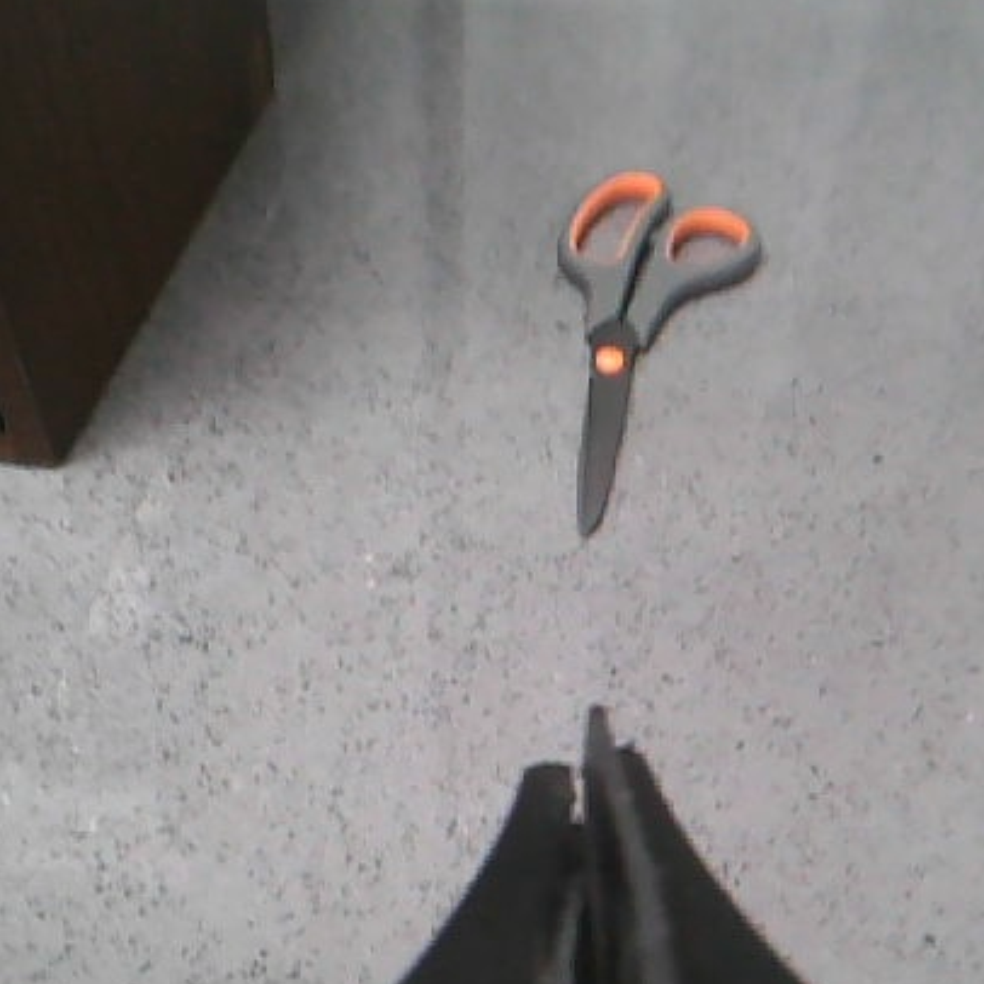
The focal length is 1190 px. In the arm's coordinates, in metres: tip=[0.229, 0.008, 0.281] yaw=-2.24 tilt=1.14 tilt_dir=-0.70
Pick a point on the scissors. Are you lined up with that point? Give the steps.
Scissors: at (624, 338)
Spot straight below the gripper: below the picture
Offset right in the picture ≈ 0.024 m
Offset up in the picture ≈ 0.294 m
Picture right, in the arm's axes = (cos(yaw), sin(yaw)) = (cos(-2.24), sin(-2.24)) = (-0.620, -0.784)
Picture up, in the arm's axes = (-sin(yaw), cos(yaw)) = (0.784, -0.620)
Move = offset right × picture right + offset up × picture up = 0.024 × (-0.620, -0.784) + 0.294 × (0.784, -0.620) = (0.216, -0.201) m
Goal = tip + move = (0.229, 0.008) + (0.216, -0.201) = (0.445, -0.193) m
Distance to move = √(0.216² + (-0.201)²) = 0.295 m
Lined up (within 0.02 m)? 0.295 ≥ 0.02, so no
